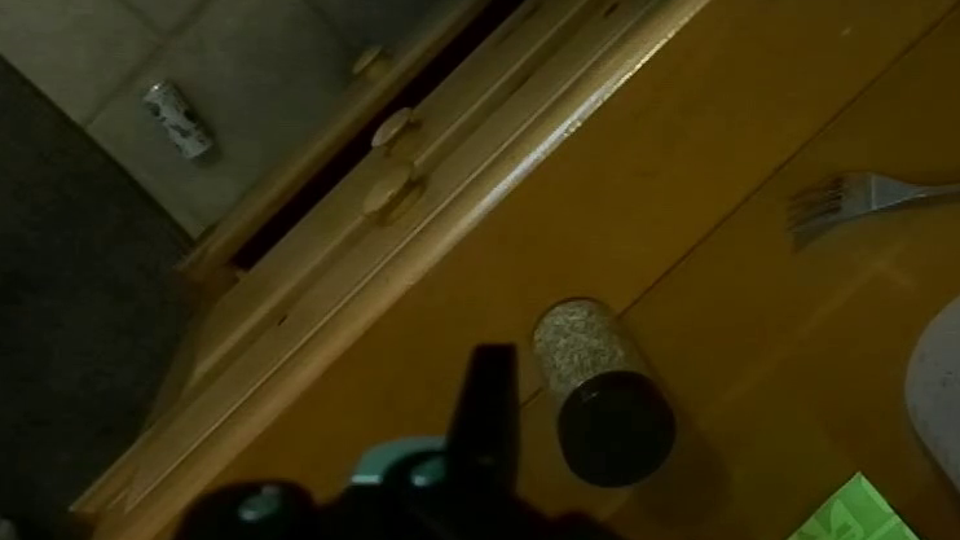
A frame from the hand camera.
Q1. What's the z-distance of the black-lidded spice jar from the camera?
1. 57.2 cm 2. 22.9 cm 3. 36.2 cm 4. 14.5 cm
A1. 3

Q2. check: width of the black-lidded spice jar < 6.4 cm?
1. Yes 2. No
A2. 1

